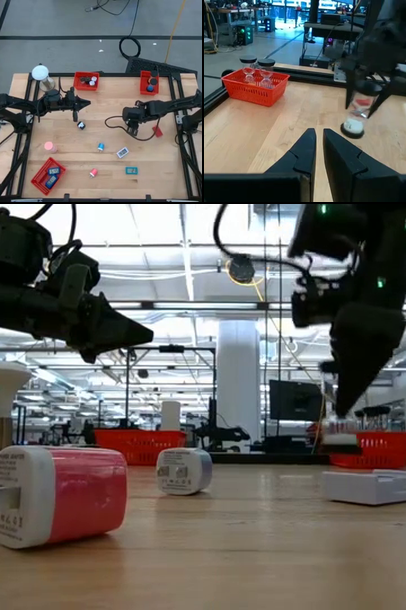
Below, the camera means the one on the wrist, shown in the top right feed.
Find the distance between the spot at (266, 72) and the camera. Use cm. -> 49.6 cm.
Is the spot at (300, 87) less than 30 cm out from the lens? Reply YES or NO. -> NO.
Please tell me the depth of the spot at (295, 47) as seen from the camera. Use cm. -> 417.4 cm.
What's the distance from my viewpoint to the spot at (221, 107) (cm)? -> 44.5 cm.
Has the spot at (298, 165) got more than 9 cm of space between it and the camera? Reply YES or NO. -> NO.
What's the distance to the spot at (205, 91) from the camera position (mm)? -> 2256 mm.
